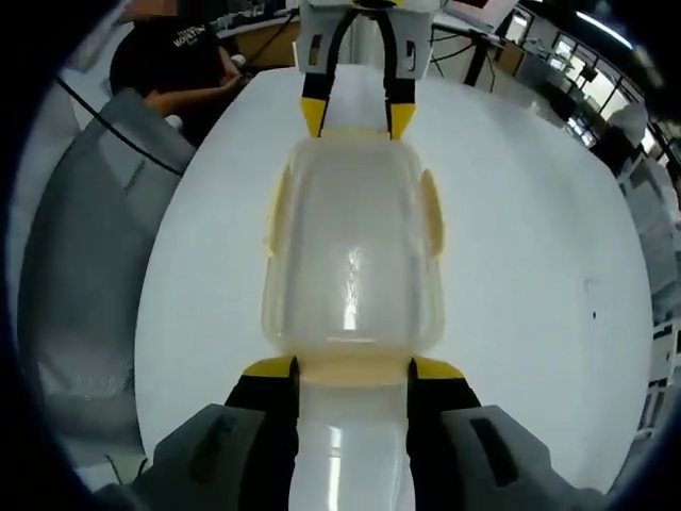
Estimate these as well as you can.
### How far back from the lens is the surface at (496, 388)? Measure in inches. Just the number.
5.9

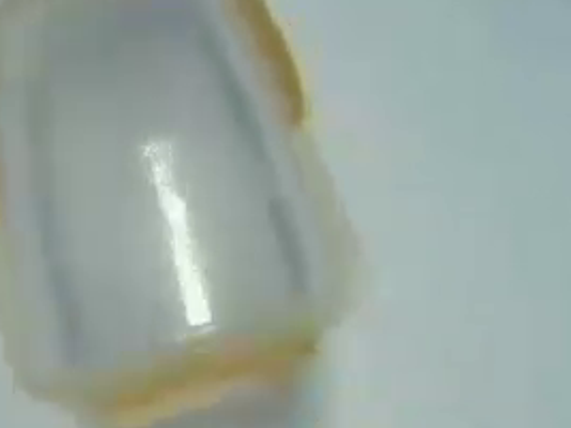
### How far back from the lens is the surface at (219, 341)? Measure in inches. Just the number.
7.3

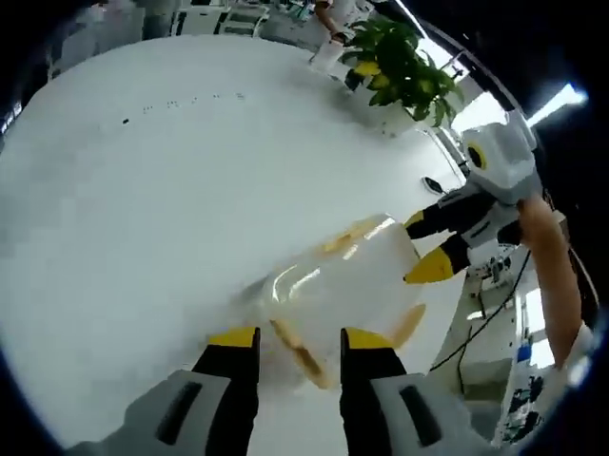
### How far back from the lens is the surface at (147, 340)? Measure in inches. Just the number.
4.7

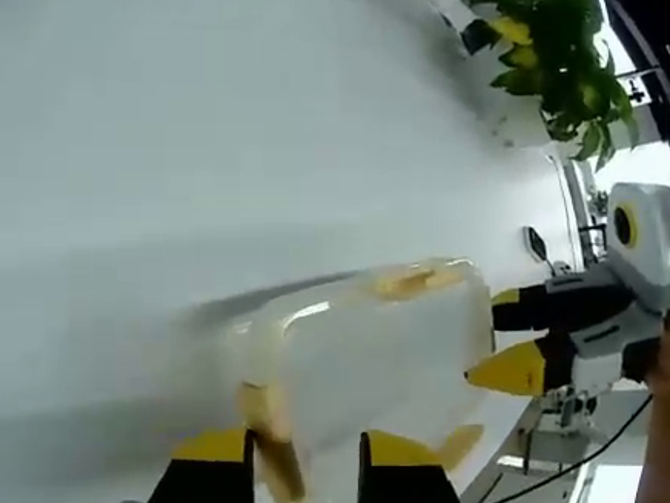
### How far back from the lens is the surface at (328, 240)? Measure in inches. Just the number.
8.7

